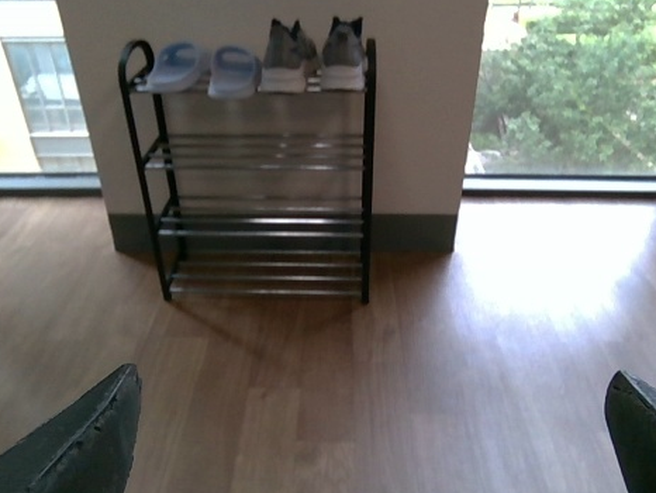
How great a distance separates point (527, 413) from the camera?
3.322ft

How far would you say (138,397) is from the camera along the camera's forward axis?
0.322 ft

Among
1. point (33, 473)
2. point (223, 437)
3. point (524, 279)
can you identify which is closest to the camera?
point (33, 473)

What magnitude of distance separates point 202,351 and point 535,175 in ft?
4.13

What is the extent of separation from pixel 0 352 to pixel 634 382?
1.33 meters

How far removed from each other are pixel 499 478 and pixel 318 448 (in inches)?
11.87

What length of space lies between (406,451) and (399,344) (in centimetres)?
26.5

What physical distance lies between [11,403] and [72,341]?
0.18m

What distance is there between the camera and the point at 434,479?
90.3 centimetres

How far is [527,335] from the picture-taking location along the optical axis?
1192 mm

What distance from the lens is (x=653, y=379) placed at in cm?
108.6

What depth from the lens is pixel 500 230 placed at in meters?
1.57

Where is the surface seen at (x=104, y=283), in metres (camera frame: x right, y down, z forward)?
(-0.550, 0.093, 1.379)

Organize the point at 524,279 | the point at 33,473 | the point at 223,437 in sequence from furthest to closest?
the point at 524,279
the point at 223,437
the point at 33,473

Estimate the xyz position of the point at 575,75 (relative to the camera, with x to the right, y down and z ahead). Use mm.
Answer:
(745, -515, 1690)

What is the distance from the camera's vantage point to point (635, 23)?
1.61 m

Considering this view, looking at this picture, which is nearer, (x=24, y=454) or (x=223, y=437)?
(x=24, y=454)

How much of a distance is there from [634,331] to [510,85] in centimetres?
85.2

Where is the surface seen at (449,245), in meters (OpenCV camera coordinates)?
(0.322, -0.001, 1.486)

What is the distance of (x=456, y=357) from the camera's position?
1.14 meters

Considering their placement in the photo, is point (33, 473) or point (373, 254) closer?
point (33, 473)

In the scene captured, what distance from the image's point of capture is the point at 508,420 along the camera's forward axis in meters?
1.00

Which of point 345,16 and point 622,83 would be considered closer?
point 345,16
